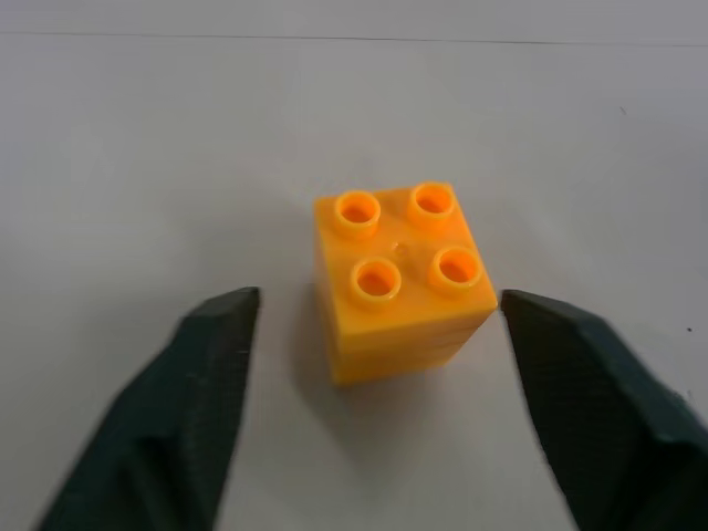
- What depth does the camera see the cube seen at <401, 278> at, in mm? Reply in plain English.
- In camera coordinates, the cube seen at <401, 278> has a depth of 94 millimeters.
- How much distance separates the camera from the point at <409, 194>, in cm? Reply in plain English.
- The camera is separated from the point at <409, 194> by 10 centimeters.
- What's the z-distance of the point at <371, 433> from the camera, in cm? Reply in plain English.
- Relative to the camera, the point at <371, 433> sits at a depth of 11 centimeters.
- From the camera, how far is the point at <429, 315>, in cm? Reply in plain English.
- The camera sees the point at <429, 315> at a depth of 9 centimeters.
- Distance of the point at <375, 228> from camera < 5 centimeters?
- No.
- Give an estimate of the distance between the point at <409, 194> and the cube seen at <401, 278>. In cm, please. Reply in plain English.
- The distance separating the point at <409, 194> and the cube seen at <401, 278> is roughly 2 centimeters.
